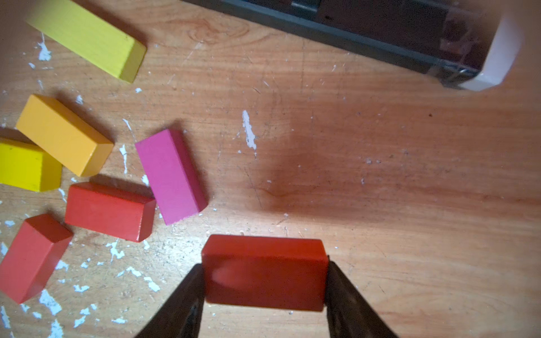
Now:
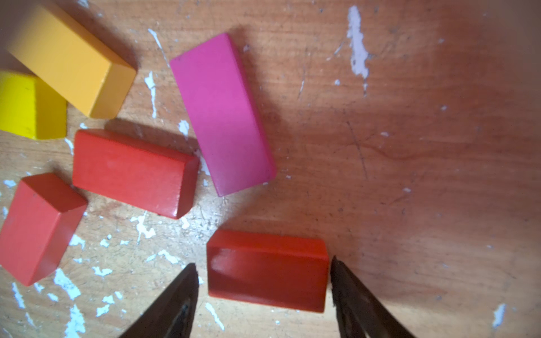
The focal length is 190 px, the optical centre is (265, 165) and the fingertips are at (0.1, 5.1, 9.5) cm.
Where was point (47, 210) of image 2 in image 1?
[43, 241]
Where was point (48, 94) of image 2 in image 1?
[50, 161]
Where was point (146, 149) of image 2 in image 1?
[119, 197]
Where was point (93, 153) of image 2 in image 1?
[81, 200]
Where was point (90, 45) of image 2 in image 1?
[83, 134]
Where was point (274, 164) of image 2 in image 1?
[201, 203]
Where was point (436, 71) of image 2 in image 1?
[292, 146]
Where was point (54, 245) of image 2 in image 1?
[44, 269]
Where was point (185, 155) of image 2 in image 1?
[146, 198]
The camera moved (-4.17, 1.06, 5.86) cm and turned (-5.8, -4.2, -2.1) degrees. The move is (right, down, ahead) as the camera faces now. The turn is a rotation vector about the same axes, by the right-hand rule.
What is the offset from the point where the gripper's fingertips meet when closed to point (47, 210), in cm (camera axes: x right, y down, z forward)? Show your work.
In image 1: (43, 241)
Lens distortion: small
With the camera's turn undone = (43, 241) rotated by (5.8, 4.2, 2.1) degrees = (77, 208)
Parallax in x = 77 - 47 = 30 px
Pixels from centre = 77 - 265 = -188 px
Depth = (focal length × move right - pixels from centre × move ahead) / parallax = (190 × (-4.17) - (-188) × 5.86) / 30 = (-792.3 - (-1101.68)) / 30 = 309.38 / 30 = 10.3 cm
Right of the camera ≈ -11.9 cm
Down from the camera ≈ 2.3 cm
Offset = (right, down, depth) - fingertips = (-11.9, 2.3, 10.3) - (0.1, 5.1, 9.5) = (-12.0, -2.8, 0.8) cm
If I closed now, would that point be between the fingertips? no
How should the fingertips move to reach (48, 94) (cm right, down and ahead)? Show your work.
In image 1: (50, 161)
Lens distortion: small, but non-square pixels can throw off triangulation
Depth ≈ 9.7 cm
Right of the camera ≈ -11.2 cm
Down from the camera ≈ -3.4 cm
Offset = (right, down, depth) - fingertips = (-11.2, -3.4, 9.7) - (0.1, 5.1, 9.5) = (-11.3, -8.5, 0.2) cm
If I closed now, would that point be between the fingertips? no
